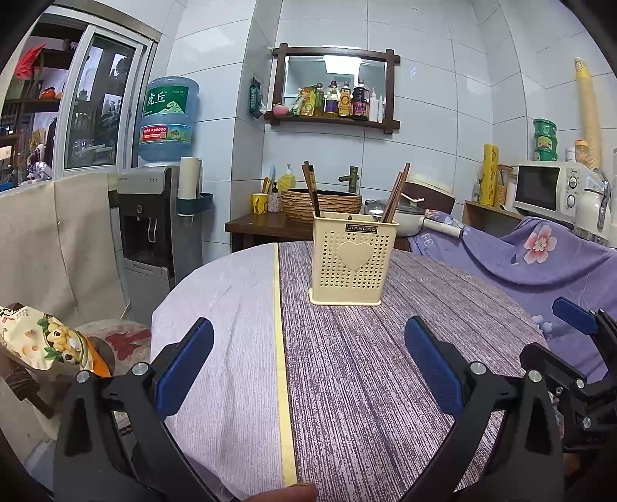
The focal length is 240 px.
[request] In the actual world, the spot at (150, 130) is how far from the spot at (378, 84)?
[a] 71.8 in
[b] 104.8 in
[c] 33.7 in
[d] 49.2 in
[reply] d
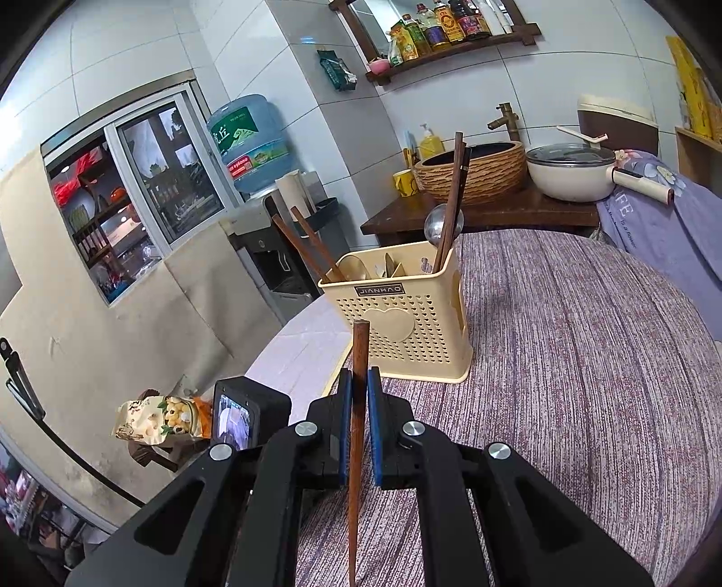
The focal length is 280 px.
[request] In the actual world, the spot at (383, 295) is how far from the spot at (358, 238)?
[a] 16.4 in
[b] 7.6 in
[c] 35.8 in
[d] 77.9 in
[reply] c
